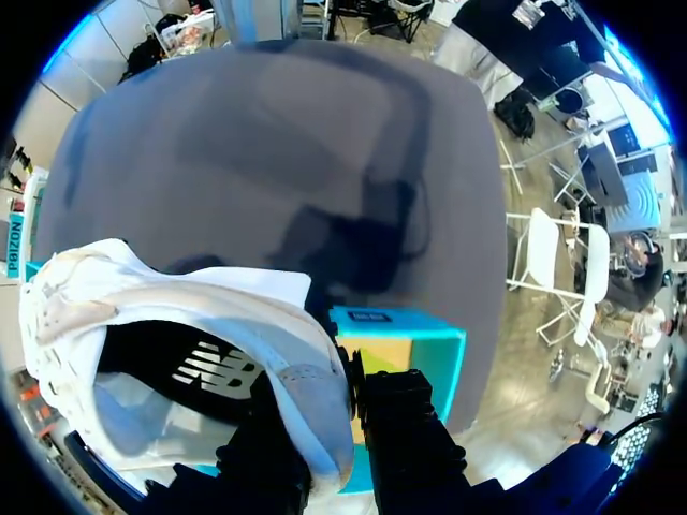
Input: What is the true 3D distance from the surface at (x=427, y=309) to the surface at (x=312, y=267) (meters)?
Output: 0.217
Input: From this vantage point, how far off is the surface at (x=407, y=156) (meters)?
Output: 0.385
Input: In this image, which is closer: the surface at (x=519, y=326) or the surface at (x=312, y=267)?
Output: surface at (x=312, y=267)
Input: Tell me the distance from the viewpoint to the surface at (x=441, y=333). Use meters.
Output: 0.240
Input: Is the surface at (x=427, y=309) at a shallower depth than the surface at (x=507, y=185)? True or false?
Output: true
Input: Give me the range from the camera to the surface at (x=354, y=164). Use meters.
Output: 0.372
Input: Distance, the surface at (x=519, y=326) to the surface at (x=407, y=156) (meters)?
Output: 1.753
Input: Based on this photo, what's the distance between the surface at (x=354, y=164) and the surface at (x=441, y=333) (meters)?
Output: 0.303
